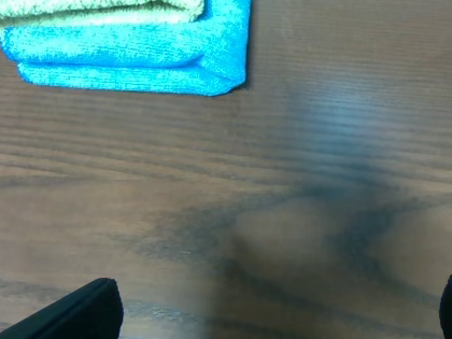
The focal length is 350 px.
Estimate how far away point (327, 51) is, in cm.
25.6
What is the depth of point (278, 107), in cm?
23.6
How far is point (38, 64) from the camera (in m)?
0.227
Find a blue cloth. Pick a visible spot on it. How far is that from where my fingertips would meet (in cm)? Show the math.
Where the fingertips would meet: pixel (271, 293), depth ≈ 9.5 cm
Blue cloth: pixel (166, 57), depth ≈ 21.5 cm
Forward = object depth − fingertip depth = 21.5 − 9.5 = 12.0 cm
Right of the fingertips ≈ -6.6 cm
Down from the fingertips ≈ -10.3 cm
Total distance = √(forward² + right² + down²) = √(12.0² + (-6.6)² + (-10.3)²) = 17.1 cm
